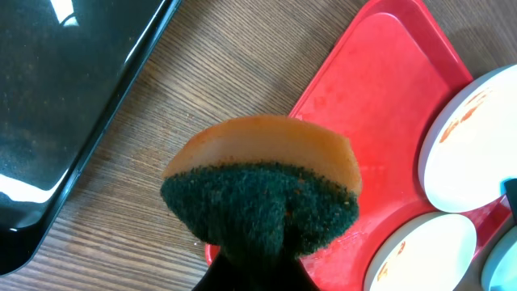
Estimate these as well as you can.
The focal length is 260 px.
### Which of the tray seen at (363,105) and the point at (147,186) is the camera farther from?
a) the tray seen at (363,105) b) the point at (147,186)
a

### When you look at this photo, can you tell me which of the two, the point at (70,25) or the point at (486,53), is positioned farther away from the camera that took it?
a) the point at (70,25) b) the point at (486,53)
b

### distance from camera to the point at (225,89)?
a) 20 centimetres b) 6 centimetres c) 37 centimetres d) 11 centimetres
a

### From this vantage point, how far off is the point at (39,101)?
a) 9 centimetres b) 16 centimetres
b

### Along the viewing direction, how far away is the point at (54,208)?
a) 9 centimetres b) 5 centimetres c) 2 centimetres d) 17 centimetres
d

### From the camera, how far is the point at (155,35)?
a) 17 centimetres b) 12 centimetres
a

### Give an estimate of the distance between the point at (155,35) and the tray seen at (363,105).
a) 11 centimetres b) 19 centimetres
b

